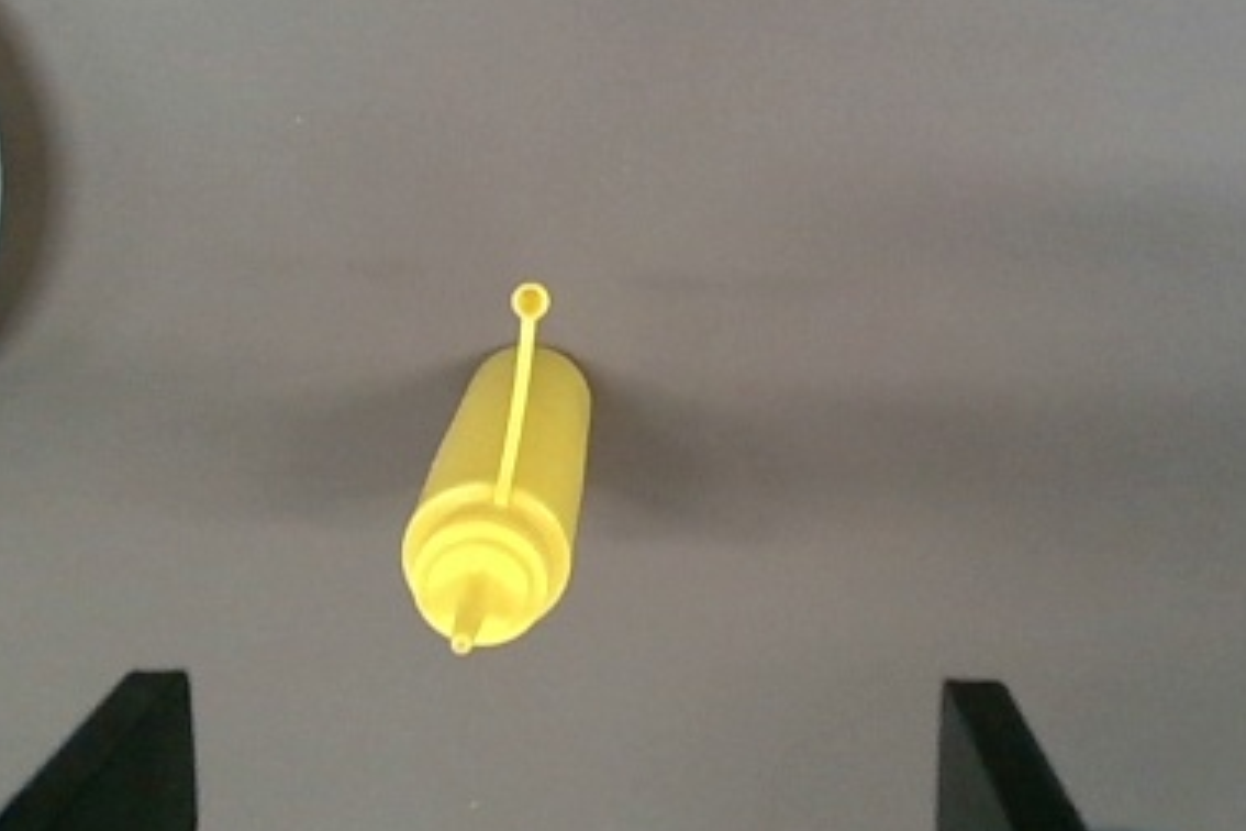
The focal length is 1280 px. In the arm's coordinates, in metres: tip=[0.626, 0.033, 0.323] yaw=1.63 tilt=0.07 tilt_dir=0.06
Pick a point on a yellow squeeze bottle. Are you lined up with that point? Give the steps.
Yellow squeeze bottle: at (489, 542)
Spot straight below the gripper: (624, 247)
Gap right in the image: about -0.034 m
Gap up in the image: about -0.052 m
Image right, in the arm's axes = (cos(yaw), sin(yaw)) = (cos(1.63), sin(1.63)) = (-0.059, 0.998)
Image up, in the arm's axes = (-sin(yaw), cos(yaw)) = (-0.998, -0.059)
Move = gap right * image right + gap up * image up = -0.034 * (-0.059, 0.998) + (-0.052) * (-0.998, -0.059) = (0.054, -0.031) m
Target = tip + move = (0.626, 0.033) + (0.054, -0.031) = (0.680, 0.002) m
Distance to move = sqrt(0.054^2 + (-0.031)^2) = 0.062 m
Lined up (within 0.02 m)? 0.062 >= 0.02, so no
